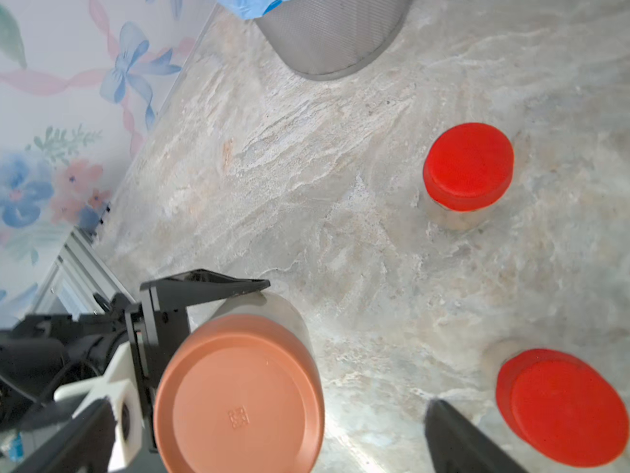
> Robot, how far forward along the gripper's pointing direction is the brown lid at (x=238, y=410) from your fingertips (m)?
0.037 m along the approach axis.
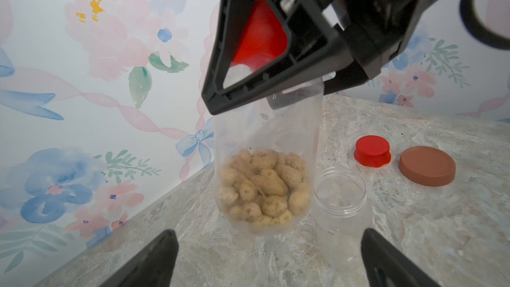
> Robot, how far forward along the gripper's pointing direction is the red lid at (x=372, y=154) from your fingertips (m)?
0.262 m along the approach axis.
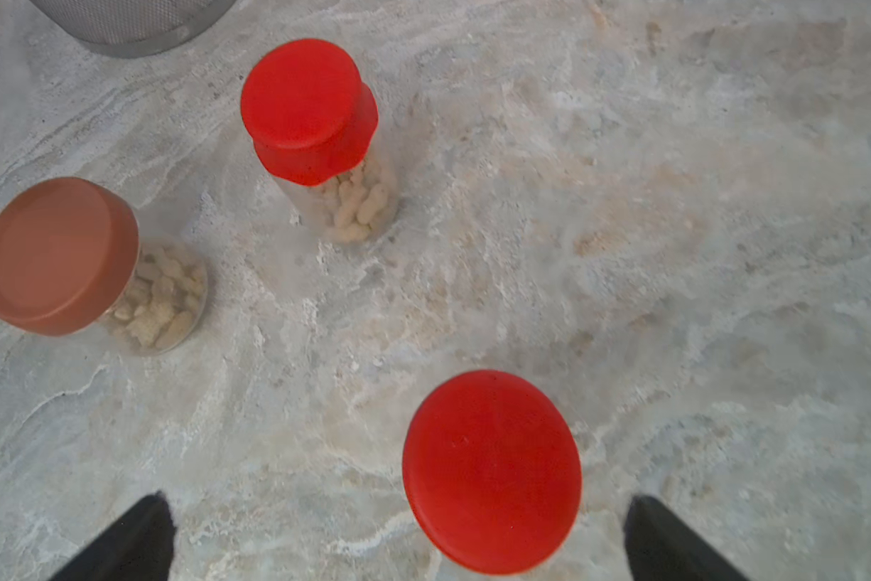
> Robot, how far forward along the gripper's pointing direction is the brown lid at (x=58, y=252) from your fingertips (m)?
0.169 m along the approach axis.
